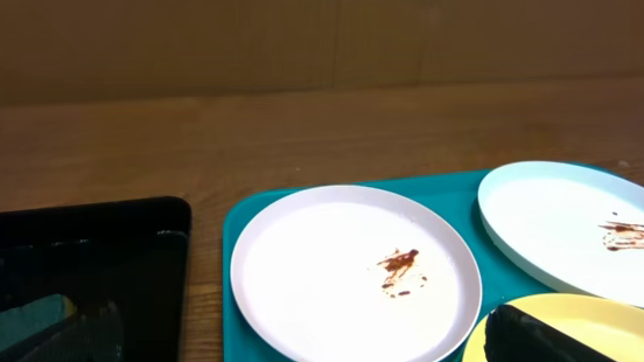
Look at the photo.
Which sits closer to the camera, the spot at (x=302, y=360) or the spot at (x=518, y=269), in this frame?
spot at (x=302, y=360)
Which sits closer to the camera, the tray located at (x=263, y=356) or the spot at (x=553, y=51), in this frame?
tray located at (x=263, y=356)
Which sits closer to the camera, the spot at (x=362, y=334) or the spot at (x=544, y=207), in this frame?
spot at (x=362, y=334)
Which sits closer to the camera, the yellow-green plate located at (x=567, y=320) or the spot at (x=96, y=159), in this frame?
yellow-green plate located at (x=567, y=320)
